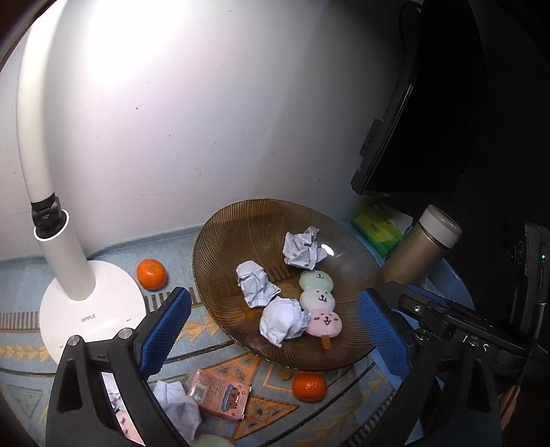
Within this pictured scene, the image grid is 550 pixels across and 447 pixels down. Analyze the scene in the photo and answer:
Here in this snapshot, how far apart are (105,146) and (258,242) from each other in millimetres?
268

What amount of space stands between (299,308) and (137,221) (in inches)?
9.40

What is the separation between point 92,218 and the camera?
198 mm

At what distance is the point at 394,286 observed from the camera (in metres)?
0.143

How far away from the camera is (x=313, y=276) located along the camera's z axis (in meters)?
0.305

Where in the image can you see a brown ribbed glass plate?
(241,227)

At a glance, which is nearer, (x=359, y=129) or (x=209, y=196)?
(x=209, y=196)

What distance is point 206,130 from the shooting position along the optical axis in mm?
218

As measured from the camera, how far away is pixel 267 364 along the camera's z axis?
0.214 metres

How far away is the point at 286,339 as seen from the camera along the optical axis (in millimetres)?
231

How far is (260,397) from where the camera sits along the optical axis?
179 millimetres

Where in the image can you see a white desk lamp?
[89,309]

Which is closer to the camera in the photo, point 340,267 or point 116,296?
point 116,296

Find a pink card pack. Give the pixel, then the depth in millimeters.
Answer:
(220, 395), 154 millimeters

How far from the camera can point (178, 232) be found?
0.959 ft

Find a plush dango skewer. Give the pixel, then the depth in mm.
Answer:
(318,303), 268 mm

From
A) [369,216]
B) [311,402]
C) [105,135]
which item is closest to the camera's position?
[105,135]

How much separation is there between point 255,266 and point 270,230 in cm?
10.4

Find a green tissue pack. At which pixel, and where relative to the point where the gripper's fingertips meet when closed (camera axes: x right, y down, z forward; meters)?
(378, 230), offset (0.262, -0.032, 0.346)

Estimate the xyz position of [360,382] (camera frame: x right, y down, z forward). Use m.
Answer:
(0.121, 0.209, 0.216)

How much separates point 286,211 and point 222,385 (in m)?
0.283

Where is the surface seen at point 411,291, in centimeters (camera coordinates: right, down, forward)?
(10.5, 4.6, 13.0)
